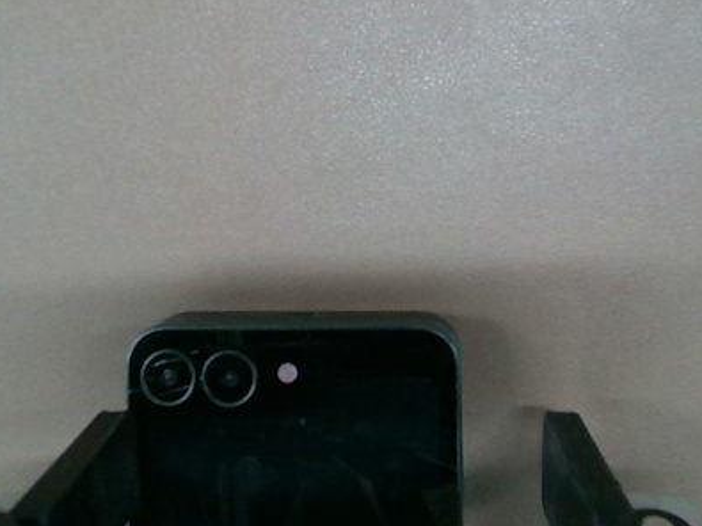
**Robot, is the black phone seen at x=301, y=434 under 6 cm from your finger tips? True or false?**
true

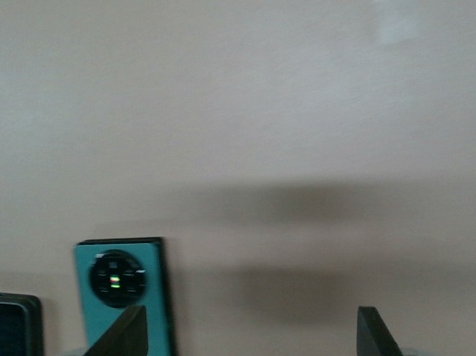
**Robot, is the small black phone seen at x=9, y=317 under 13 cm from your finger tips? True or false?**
false

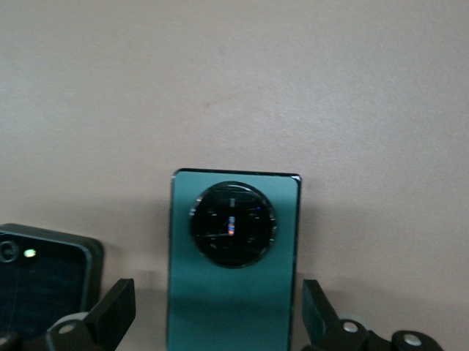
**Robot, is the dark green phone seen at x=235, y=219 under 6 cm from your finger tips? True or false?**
true

